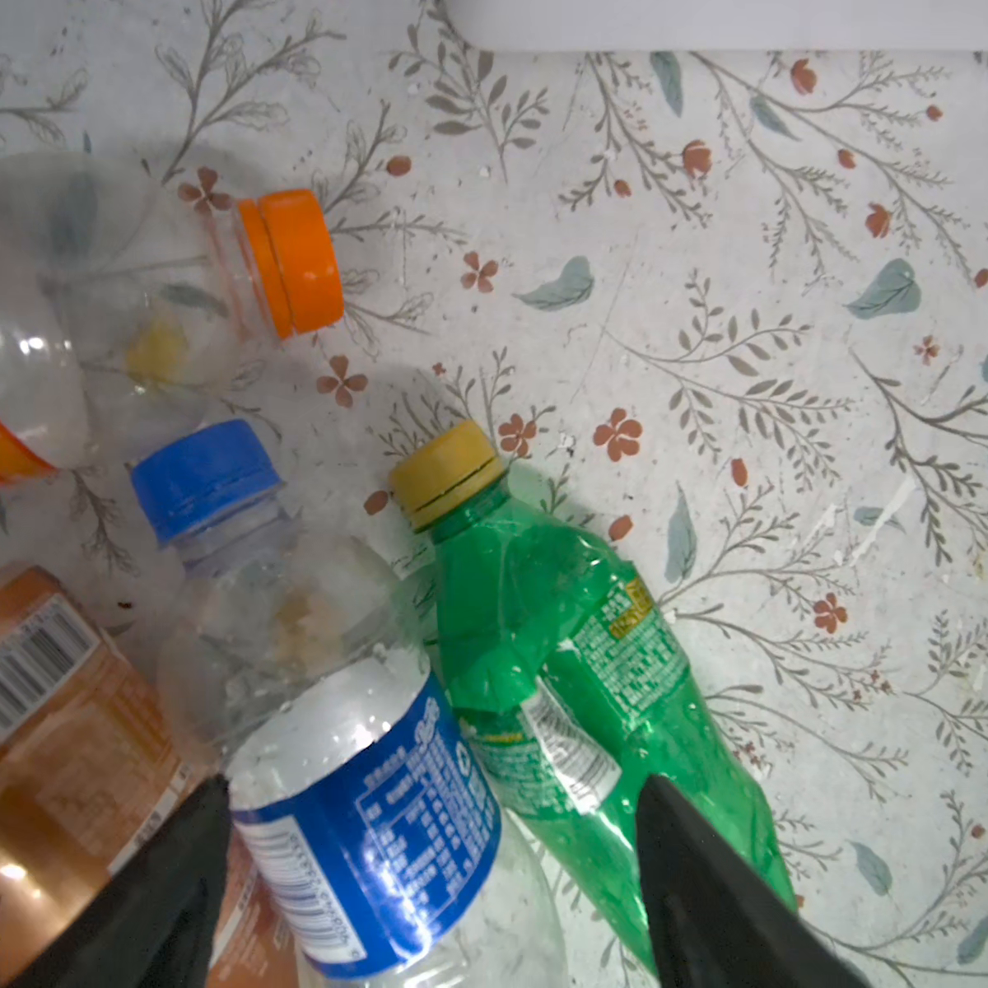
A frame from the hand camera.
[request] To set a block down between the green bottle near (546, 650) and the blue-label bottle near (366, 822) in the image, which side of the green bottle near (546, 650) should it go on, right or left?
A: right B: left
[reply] B
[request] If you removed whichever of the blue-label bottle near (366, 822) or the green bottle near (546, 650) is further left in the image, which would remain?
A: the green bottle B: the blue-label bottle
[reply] A
